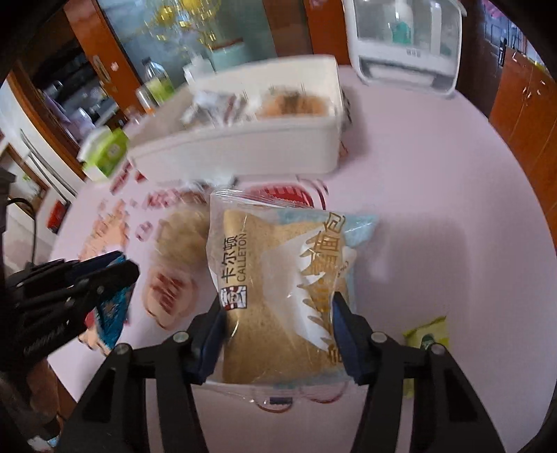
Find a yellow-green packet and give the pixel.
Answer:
(426,335)

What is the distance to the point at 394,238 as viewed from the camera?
0.615ft

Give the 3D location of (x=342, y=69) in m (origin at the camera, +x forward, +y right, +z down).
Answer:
(0.409, 0.167, -0.447)

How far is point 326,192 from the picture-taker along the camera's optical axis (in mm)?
228

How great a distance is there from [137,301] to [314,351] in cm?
23.0

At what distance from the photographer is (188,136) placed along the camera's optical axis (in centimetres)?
19.5

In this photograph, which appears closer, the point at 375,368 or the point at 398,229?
the point at 375,368

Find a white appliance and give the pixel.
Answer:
[404, 45]

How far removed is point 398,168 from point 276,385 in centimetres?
26.0

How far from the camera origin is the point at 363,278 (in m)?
0.178

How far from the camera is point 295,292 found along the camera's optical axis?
0.326ft

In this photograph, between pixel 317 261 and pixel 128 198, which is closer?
pixel 317 261

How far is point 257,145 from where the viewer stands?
0.658ft

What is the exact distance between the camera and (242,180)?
10.38 inches

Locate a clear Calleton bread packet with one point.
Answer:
[279, 289]

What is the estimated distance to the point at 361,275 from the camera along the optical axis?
17.9 cm

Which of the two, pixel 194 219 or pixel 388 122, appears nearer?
pixel 194 219

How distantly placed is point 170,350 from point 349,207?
203 mm

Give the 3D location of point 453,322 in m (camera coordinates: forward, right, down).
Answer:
(0.136, 0.160, 0.075)

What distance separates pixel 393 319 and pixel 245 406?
150 millimetres
